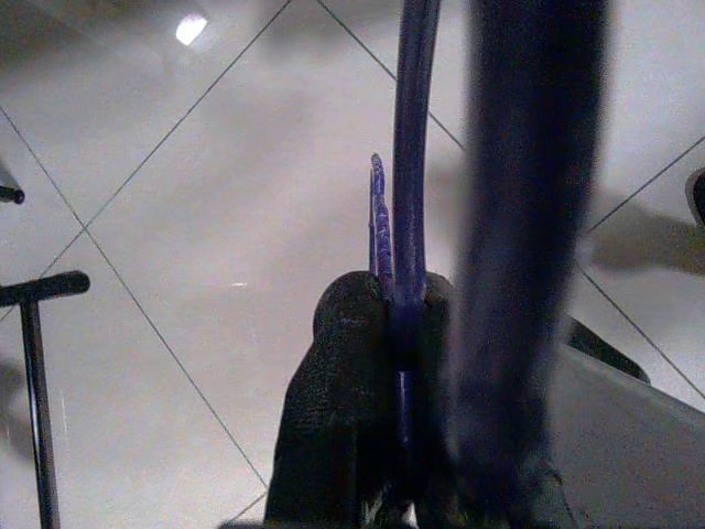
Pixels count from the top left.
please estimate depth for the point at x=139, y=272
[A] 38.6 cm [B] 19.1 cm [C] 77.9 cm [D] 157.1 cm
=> [C] 77.9 cm
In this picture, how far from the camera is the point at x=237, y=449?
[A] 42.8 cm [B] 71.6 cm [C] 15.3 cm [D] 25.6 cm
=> [B] 71.6 cm
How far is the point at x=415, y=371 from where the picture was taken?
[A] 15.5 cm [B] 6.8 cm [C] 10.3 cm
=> [B] 6.8 cm
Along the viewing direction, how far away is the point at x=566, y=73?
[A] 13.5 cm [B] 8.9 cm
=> [B] 8.9 cm
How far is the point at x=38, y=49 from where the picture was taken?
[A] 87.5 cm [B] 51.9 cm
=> [A] 87.5 cm
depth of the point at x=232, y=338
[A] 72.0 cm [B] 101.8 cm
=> [A] 72.0 cm
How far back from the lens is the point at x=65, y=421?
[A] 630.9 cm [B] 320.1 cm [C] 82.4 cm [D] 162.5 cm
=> [C] 82.4 cm
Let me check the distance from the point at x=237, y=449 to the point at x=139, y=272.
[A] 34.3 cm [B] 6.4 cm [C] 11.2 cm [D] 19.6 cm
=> [A] 34.3 cm
